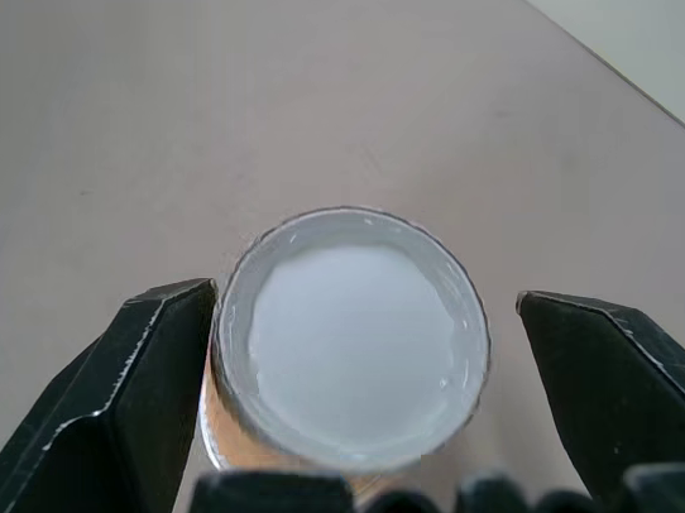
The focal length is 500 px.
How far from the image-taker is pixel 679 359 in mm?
66

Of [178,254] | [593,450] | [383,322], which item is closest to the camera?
[593,450]

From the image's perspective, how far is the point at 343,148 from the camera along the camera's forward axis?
218 mm

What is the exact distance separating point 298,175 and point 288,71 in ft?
0.193

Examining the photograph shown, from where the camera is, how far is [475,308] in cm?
10.0

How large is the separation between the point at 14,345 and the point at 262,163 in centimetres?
11.0

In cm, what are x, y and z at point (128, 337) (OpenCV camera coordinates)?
(-2.9, 1.1, 6.7)

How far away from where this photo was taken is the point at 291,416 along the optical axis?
8.5 cm

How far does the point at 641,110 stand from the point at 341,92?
0.165 meters

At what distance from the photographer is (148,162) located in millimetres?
195

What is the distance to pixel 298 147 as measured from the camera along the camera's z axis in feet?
0.699

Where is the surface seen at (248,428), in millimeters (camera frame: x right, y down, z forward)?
(-16, 30, 84)

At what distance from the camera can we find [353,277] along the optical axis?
0.101m

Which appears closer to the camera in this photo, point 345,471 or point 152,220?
point 345,471

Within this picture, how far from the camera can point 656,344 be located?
0.224 feet

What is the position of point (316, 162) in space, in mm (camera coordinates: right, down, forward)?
(-11, -40, 211)

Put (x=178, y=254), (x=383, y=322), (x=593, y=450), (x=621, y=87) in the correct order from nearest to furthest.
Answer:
1. (x=593, y=450)
2. (x=383, y=322)
3. (x=178, y=254)
4. (x=621, y=87)

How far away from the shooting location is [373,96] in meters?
0.236

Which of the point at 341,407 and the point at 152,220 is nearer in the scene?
the point at 341,407

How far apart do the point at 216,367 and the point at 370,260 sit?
3.8 centimetres

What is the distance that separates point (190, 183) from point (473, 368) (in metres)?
0.140
